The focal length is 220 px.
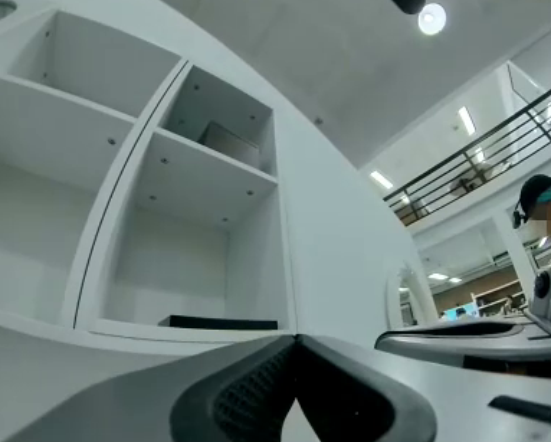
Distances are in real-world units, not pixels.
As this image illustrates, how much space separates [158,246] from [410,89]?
11.663 feet

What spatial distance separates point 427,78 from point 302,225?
313.4 cm

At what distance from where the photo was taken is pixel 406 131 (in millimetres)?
3077

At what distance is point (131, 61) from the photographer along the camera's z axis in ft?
1.60

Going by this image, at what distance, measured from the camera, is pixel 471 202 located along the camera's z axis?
3019 mm

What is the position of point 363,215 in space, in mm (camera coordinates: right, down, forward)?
(596, -43, 1406)

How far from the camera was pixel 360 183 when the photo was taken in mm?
1721

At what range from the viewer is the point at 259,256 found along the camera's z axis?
0.45m

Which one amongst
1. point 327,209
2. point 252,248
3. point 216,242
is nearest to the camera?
point 252,248

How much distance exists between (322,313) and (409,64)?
323.1 centimetres

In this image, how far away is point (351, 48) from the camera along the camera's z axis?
7.347 feet

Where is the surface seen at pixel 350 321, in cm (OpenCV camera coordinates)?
(30.2, 41.3, 80.1)

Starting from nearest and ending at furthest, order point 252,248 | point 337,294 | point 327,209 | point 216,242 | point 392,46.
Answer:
point 252,248
point 216,242
point 337,294
point 327,209
point 392,46

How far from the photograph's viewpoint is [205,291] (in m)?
0.52

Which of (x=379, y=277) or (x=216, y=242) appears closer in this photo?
(x=216, y=242)

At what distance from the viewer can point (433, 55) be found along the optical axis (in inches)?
78.76

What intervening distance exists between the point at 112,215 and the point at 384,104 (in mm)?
3574

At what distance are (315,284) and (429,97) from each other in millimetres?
3432

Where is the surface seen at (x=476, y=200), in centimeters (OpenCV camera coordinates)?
(353.4, -40.6, 292.9)

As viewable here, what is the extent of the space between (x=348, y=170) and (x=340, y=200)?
53.2cm

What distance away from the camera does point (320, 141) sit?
159.1 centimetres

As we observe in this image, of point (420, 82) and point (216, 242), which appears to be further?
point (420, 82)

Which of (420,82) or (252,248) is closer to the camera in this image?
(252,248)
